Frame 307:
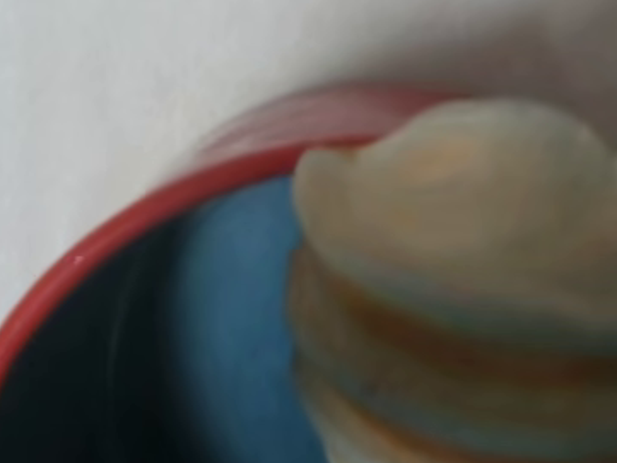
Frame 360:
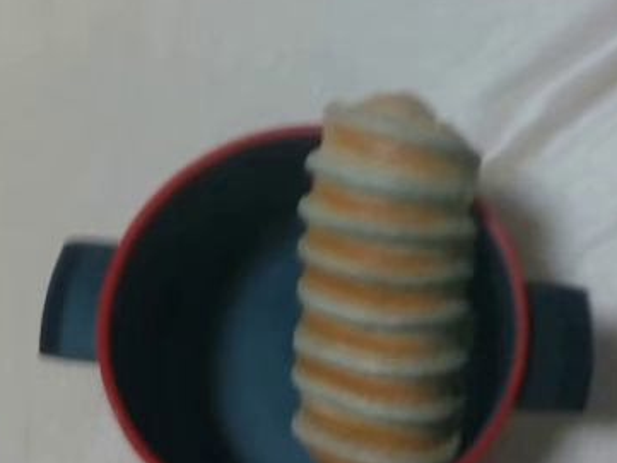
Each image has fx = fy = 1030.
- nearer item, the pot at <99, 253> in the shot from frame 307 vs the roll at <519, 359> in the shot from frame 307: The roll.
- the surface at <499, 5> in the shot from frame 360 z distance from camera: 465 mm.
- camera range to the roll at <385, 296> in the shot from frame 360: 340 mm.
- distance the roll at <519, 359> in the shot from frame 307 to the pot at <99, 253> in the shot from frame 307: 67 mm.
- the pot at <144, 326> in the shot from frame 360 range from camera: 376 mm.
